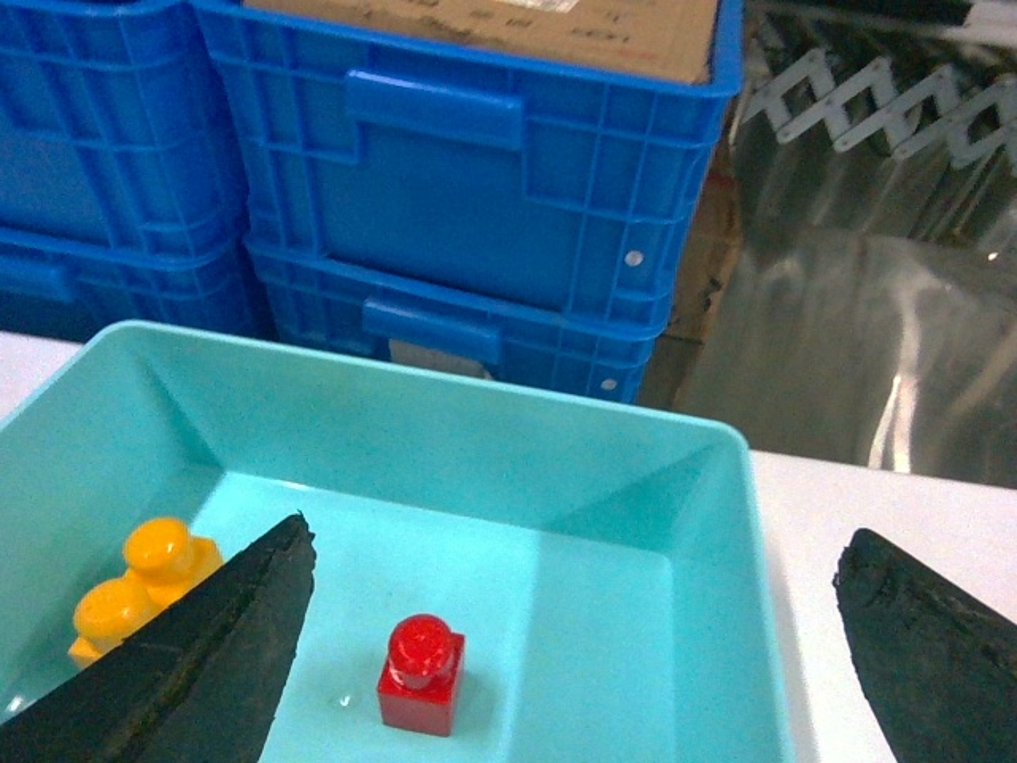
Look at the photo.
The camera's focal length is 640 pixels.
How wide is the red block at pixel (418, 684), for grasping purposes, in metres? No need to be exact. 0.03 metres.
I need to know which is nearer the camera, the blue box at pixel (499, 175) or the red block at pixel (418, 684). The red block.
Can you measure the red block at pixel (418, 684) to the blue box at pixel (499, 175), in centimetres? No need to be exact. 28 centimetres.
